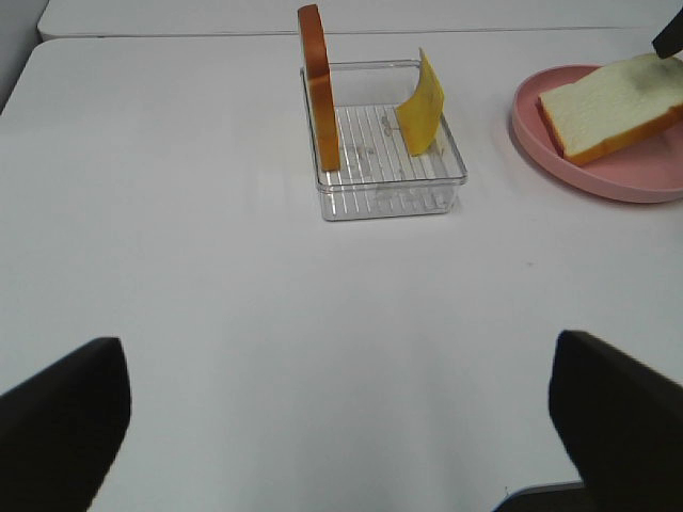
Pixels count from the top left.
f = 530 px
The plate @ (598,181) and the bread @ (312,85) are 27.3 centimetres apart.
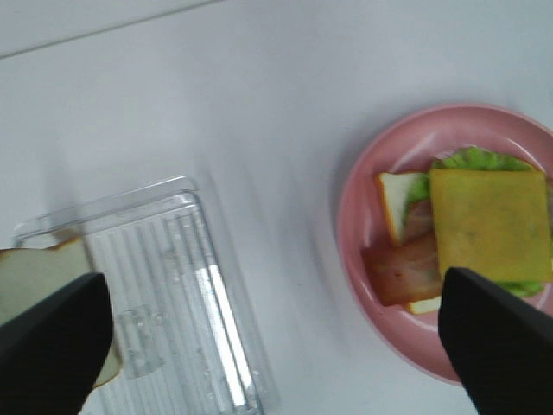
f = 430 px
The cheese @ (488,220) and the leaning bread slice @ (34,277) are 32.2 centimetres apart.
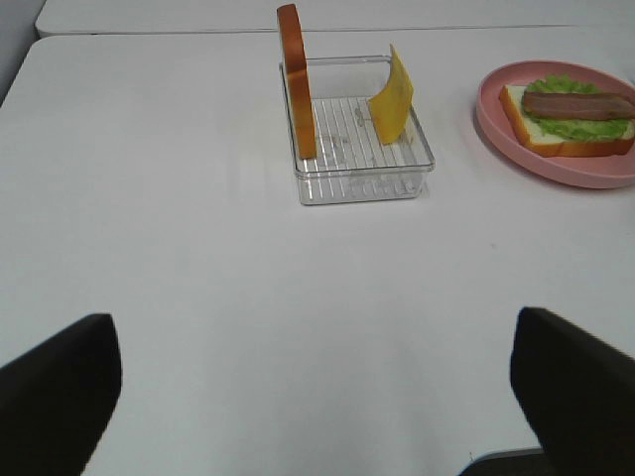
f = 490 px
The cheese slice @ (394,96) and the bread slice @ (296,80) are 13.1 centimetres apart.
